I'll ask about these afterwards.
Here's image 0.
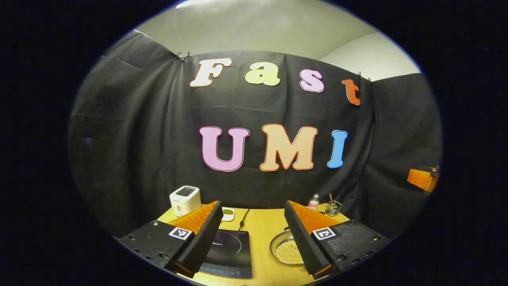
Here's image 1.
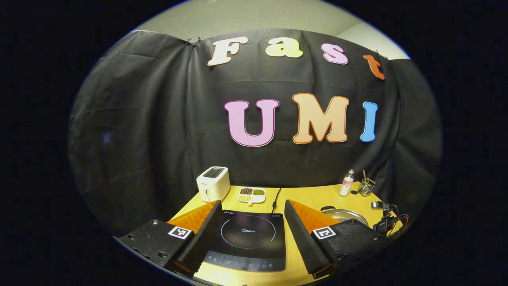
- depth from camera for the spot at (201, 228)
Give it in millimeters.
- 78 mm.
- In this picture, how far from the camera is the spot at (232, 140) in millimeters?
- 737 mm.
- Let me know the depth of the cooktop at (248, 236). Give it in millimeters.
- 346 mm.
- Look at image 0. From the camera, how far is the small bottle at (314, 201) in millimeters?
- 623 mm.
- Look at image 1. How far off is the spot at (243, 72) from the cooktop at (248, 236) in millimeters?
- 912 mm.
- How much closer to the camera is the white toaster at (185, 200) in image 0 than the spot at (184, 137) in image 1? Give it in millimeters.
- 236 mm.
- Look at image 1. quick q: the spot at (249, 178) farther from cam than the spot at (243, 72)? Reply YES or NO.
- YES.
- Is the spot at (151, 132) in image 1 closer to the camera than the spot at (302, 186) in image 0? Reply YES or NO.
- YES.
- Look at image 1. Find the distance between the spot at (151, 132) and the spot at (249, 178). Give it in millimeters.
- 693 mm.
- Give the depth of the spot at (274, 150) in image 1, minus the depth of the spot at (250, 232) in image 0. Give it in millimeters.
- 205 mm.
